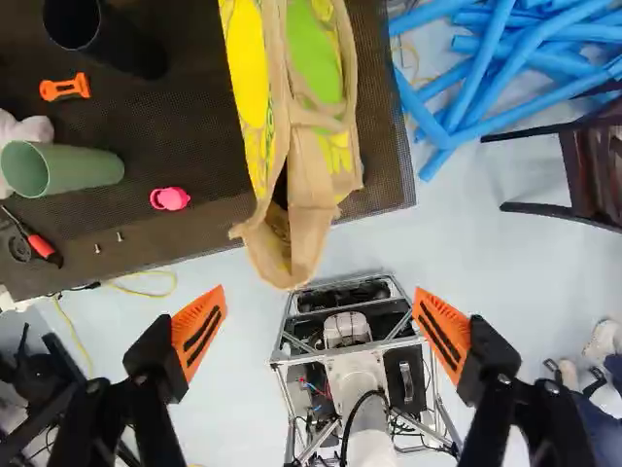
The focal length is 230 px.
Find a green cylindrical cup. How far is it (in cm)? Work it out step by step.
Pixel: (59, 170)
Edges: (62, 145), (62, 192)
Size in the image = 192 - 145 = 47 px
Real size ~ 7.6 cm
Depth = focal length * real size / size in the image = 230 * 7.6 / 47 = 37.2 cm
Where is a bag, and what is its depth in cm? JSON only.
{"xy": [298, 162], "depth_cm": 23.8}
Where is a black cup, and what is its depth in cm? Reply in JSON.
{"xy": [87, 26], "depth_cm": 33.7}
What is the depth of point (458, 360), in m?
0.122
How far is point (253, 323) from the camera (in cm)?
135.1
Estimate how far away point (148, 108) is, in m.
0.467
